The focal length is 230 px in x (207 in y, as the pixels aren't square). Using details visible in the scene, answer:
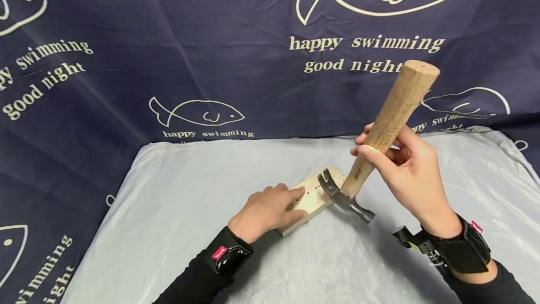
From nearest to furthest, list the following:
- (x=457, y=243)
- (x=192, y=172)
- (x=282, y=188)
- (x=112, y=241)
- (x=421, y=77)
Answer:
(x=421, y=77), (x=457, y=243), (x=282, y=188), (x=112, y=241), (x=192, y=172)

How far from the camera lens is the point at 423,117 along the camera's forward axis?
22.51 inches

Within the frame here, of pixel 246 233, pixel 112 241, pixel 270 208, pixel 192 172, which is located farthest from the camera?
pixel 192 172

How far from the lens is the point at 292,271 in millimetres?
459

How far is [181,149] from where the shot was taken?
712 millimetres

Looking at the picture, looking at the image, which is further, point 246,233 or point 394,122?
point 246,233

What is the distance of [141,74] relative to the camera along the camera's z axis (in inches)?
20.11

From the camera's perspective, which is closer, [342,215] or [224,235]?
[224,235]

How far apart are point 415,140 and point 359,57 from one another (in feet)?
0.740

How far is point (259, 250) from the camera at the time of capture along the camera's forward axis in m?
0.492

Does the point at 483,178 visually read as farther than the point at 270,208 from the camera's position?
Yes

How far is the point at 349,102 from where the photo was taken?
491 millimetres

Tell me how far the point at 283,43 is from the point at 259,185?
14.39 inches

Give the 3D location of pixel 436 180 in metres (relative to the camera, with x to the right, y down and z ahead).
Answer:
(0.203, 0.039, 0.265)

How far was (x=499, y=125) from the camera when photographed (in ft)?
1.927

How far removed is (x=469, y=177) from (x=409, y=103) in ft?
1.550

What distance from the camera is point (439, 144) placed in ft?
2.000

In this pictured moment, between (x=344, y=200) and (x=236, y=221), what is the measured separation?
202mm

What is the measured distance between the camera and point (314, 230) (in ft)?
1.659

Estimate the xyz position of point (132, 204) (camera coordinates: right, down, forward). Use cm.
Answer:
(-32.9, 14.1, 60.2)

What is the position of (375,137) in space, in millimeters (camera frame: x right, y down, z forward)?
(137, -21, 288)

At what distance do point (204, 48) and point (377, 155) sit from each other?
35.7 cm

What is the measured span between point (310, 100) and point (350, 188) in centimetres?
23.1
